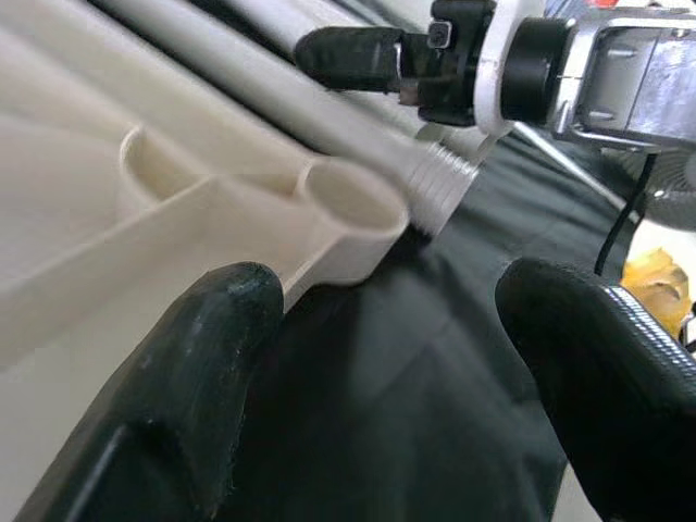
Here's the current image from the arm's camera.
Looking at this photo, is point <263, 332> farther from the camera than point <611, 82>?
no

Looking at this photo, is point <545, 17> farther from the camera than point <586, 286>?
yes

Looking at this photo, is point <320, 377> farther from the camera than point <300, 480>?
yes

is point <346, 168> further away than 0.12 m from cam
yes

